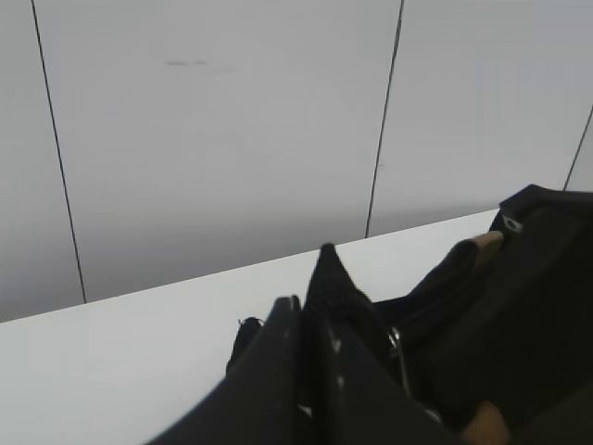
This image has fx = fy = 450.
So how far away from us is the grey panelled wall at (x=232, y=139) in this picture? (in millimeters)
574
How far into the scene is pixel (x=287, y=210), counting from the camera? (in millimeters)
655
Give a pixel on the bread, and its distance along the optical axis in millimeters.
not visible
